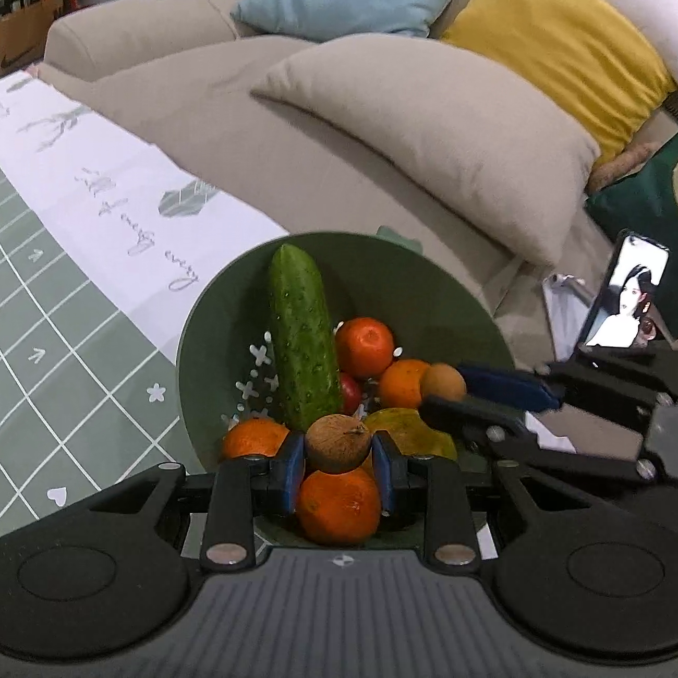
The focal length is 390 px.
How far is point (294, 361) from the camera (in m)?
0.21
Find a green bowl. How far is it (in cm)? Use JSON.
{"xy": [373, 276], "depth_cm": 26.1}
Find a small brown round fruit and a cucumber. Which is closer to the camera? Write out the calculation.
Small brown round fruit: pixel (335, 438), depth ≈ 14.3 cm
Cucumber: pixel (301, 323), depth ≈ 21.3 cm
Compare the depths: 14.3 < 21.3
Closer: small brown round fruit
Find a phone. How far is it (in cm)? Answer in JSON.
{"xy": [616, 321], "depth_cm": 29.4}
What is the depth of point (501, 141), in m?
0.36
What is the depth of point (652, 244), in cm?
25.4
